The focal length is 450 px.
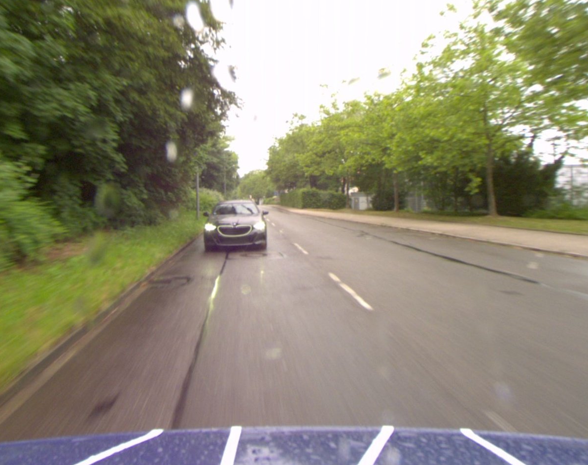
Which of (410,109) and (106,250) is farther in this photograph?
(410,109)

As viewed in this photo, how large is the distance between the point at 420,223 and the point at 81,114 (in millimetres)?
20551

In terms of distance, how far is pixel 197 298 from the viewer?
24.6 feet

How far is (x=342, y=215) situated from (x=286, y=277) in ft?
90.1

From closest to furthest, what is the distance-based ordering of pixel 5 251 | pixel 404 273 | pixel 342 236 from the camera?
pixel 5 251, pixel 404 273, pixel 342 236

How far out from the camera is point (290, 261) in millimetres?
11510

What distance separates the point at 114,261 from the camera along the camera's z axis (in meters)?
9.14

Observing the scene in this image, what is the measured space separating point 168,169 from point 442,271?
1357 cm

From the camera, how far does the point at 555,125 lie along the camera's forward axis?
22.6 metres

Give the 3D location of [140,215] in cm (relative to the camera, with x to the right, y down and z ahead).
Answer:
(-570, -63, 1577)

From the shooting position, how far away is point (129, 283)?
7743 millimetres

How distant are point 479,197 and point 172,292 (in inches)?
928

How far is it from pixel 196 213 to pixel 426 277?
77.9 feet

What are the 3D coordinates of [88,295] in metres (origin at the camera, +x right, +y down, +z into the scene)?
(-3.06, 0.92, 6.36)

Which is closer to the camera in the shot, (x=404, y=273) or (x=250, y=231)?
(x=404, y=273)

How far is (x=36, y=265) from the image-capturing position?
7683 mm

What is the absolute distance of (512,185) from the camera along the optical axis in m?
25.8

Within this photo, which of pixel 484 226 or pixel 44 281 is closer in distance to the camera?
pixel 44 281

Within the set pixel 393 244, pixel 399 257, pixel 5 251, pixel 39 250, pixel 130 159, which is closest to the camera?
pixel 5 251

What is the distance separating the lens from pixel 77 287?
260 inches

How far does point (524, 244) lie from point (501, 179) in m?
11.3

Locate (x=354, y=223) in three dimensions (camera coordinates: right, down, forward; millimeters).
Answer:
(3593, -632, 29199)

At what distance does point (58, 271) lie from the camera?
7.52 meters
